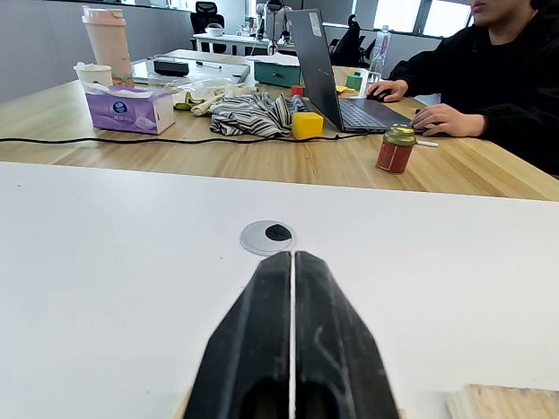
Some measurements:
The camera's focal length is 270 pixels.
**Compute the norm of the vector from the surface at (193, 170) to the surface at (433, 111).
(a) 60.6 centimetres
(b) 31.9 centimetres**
(a)

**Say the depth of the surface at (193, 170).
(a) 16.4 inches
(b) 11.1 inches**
(a)

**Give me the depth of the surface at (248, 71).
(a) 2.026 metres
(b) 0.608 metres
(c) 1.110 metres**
(c)

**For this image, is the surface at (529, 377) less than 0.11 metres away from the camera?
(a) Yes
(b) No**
(b)

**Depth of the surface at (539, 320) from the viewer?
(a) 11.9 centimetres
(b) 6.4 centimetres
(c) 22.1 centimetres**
(c)

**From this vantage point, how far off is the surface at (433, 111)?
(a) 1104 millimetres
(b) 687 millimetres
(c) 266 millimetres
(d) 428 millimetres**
(b)

